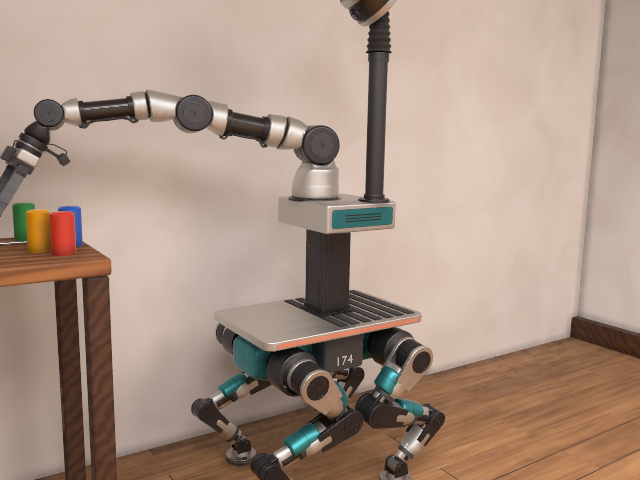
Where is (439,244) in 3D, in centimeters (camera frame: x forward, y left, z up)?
(269.5, -52.4, -2.0)

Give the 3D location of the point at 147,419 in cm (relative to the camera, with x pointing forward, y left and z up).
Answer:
(206.0, 57.8, -60.2)

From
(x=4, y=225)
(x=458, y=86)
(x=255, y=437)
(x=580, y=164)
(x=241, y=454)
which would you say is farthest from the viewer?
(x=580, y=164)

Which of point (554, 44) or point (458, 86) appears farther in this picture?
point (554, 44)

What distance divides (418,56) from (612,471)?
1658 mm

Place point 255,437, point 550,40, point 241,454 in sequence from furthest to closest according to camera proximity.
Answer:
1. point 550,40
2. point 255,437
3. point 241,454

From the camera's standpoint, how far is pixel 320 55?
2.220m

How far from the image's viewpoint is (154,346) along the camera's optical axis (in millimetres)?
2035

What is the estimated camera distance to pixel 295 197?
1773 mm

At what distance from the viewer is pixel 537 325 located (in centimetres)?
317.2

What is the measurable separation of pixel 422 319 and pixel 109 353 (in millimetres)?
1612

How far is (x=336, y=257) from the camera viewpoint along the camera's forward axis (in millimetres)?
1821

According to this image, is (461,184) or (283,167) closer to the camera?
(283,167)

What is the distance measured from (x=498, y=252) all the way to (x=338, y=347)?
4.690 ft

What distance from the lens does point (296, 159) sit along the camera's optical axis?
2.229m

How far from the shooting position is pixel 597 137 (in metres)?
3.179

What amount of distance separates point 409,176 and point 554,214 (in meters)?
1.008

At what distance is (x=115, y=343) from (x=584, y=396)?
6.198ft

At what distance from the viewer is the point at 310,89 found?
221.8 centimetres

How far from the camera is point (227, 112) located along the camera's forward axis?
1645mm

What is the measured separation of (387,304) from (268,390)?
0.649 metres

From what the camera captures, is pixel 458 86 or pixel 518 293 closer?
pixel 458 86

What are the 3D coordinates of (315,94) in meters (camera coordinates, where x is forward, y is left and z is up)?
(2.233, 0.016, 0.529)
